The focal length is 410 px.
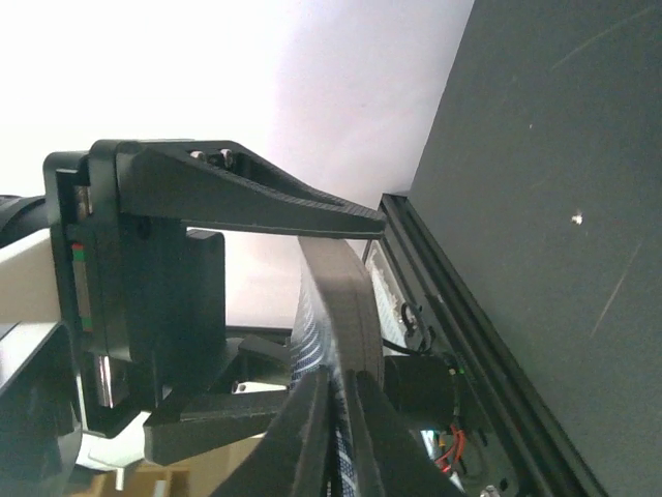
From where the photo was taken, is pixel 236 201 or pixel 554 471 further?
pixel 554 471

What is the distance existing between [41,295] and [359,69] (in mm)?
457

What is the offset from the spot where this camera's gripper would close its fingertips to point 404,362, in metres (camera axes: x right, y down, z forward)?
(0.064, 0.063, 0.248)

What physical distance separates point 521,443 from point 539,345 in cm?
6.9

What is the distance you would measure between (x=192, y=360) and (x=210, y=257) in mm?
43

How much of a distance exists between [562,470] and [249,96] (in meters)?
0.475

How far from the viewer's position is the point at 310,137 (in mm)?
535

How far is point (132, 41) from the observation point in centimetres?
44.7

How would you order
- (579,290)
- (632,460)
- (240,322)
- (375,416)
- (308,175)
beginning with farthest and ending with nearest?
(240,322) → (308,175) → (579,290) → (632,460) → (375,416)

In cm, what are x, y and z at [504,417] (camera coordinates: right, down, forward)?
(13.0, 12.3, 29.5)

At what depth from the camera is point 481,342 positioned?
332 mm

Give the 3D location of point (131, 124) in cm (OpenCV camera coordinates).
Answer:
(-24.2, -15.5, 49.8)

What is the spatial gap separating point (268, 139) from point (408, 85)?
19.1 cm

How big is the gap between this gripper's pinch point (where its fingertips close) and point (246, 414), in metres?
0.059

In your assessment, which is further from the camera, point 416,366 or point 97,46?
point 97,46

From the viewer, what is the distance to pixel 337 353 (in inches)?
3.49

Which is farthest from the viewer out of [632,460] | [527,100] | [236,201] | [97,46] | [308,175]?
[308,175]

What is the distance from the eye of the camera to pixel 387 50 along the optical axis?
0.484 metres

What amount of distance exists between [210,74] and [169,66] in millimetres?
47

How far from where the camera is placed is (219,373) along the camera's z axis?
16.4 cm

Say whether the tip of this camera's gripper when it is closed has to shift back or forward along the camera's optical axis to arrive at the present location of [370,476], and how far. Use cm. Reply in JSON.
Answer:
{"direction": "back", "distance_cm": 4.2}

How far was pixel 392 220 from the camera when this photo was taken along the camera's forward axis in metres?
0.545

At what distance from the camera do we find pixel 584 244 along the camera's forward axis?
24.7 cm

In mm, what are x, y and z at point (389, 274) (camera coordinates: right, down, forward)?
(83, 33, 539)

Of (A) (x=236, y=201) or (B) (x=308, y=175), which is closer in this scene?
(A) (x=236, y=201)

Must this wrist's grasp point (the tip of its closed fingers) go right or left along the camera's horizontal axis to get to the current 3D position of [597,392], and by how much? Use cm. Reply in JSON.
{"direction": "right", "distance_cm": 15.2}

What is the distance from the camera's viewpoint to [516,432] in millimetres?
281
